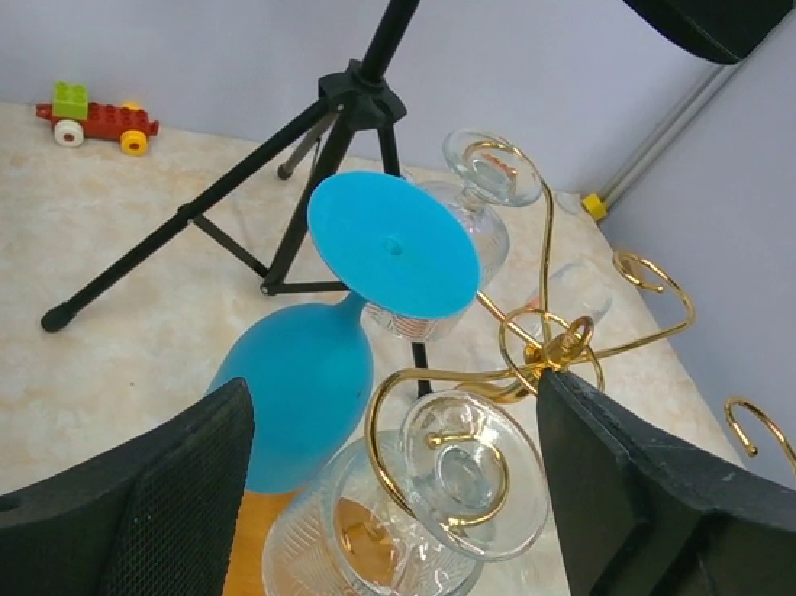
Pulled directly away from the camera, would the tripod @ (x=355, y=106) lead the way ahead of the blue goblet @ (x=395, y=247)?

Yes.

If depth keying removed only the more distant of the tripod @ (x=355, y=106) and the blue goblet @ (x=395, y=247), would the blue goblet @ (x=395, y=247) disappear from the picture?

No.

